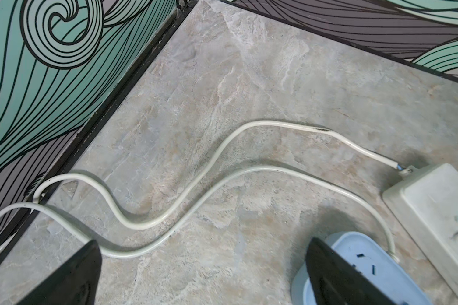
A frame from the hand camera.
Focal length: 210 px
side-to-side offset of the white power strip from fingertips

0.241 m to the right

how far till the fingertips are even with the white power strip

0.081 m

